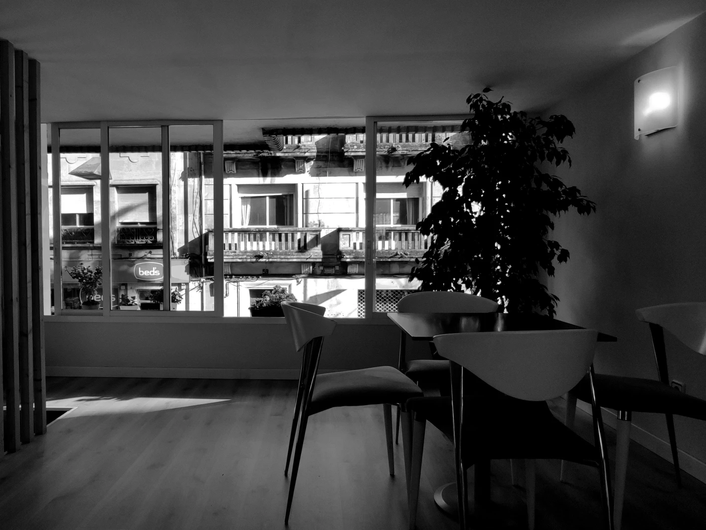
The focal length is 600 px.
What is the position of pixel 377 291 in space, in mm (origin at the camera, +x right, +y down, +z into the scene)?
(211, 244, 5632)

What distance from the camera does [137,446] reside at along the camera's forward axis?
3.46 meters

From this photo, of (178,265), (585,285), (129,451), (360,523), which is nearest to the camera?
(360,523)

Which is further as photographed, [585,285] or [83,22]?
[585,285]

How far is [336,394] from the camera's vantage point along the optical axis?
2.64m

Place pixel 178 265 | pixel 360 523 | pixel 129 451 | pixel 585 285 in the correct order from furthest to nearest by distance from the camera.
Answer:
pixel 178 265 > pixel 585 285 > pixel 129 451 > pixel 360 523

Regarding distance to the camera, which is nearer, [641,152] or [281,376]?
[641,152]

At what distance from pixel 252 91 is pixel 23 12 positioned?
1837 mm

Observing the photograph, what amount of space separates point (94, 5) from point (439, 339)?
227cm

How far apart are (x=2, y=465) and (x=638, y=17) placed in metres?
4.09

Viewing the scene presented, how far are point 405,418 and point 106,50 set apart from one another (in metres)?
2.69

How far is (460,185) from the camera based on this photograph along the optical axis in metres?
4.37

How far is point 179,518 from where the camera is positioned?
8.31 feet

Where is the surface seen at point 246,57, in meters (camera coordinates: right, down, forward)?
(-0.66, -1.27, 3.63)

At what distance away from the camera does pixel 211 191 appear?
18.1 ft

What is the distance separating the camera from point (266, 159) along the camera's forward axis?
5.71m

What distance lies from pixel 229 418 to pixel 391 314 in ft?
5.53

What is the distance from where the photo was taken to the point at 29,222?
11.3 feet

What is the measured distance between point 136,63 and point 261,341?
2.70 meters

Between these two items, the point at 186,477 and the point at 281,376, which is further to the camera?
the point at 281,376

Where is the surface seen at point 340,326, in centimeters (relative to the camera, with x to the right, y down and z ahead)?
(-13, 56, 547)

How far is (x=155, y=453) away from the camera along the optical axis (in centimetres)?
334

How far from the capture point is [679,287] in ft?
11.5
